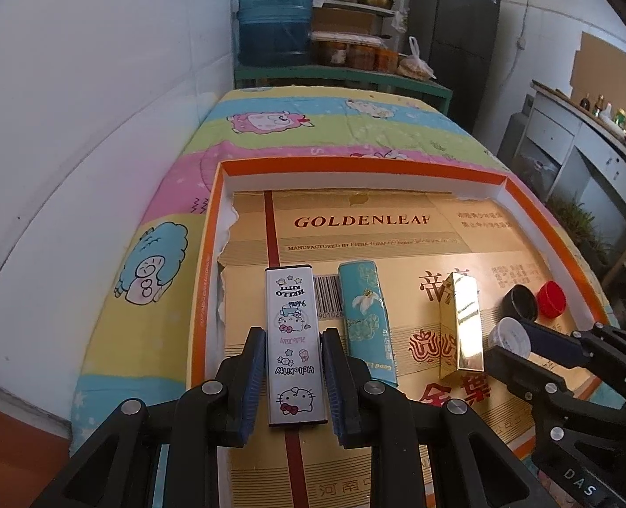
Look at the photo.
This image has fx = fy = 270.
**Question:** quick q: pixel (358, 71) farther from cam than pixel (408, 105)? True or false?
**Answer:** True.

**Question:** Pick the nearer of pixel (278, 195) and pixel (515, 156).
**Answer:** Pixel (278, 195).

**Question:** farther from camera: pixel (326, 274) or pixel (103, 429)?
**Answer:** Pixel (326, 274).

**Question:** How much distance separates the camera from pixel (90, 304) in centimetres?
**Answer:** 12.6 centimeters.

